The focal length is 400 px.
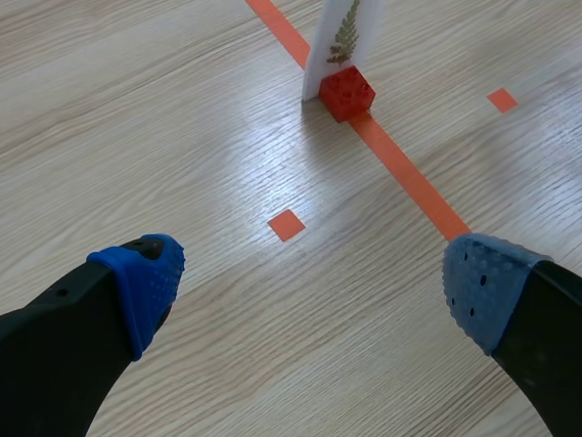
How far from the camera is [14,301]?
26.9 centimetres

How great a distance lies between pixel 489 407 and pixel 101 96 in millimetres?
370

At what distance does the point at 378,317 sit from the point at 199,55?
10.38 inches

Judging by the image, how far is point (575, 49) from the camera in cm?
36.7

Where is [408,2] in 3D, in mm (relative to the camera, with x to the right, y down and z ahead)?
(110, -201, 383)

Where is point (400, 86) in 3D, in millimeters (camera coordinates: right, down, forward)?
(92, -112, 346)

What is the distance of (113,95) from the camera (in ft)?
1.10

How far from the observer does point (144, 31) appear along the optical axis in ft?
1.19

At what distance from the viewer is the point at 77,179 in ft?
1.00

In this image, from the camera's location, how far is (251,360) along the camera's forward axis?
258 mm

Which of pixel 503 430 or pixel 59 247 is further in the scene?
pixel 59 247

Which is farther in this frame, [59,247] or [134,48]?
[134,48]

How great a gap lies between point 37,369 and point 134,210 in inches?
9.47

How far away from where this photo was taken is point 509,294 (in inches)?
3.64

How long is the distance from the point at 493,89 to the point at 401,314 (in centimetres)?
21.4

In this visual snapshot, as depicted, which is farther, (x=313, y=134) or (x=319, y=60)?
(x=313, y=134)

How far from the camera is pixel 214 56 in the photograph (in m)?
0.35

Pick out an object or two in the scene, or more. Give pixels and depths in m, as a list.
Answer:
- card [345,32]: 0.287 m
